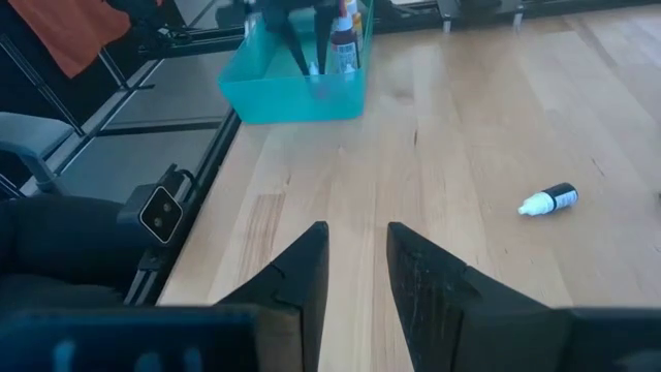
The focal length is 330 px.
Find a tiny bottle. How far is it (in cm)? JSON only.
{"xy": [559, 196], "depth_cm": 27.8}
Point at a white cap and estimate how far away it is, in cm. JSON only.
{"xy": [345, 21], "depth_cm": 41.6}
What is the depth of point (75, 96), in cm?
212.3
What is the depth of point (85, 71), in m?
2.189
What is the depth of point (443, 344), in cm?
6.6
